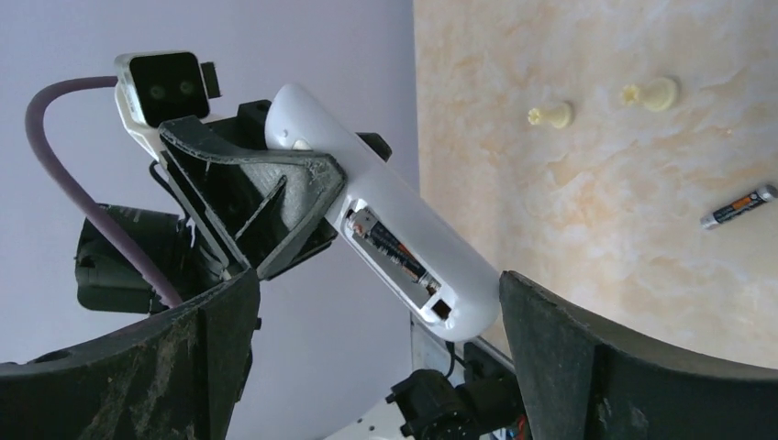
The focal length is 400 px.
(1) The battery at (716, 215), left or right of the fingertips, and how much?
(A) right: 220 millimetres
(B) left: 220 millimetres
Solution: (A) right: 220 millimetres
(2) 38 millimetres forward along the gripper axis — would that still leave it short of the battery at (716, 215)?
(A) No
(B) Yes
Solution: (B) Yes
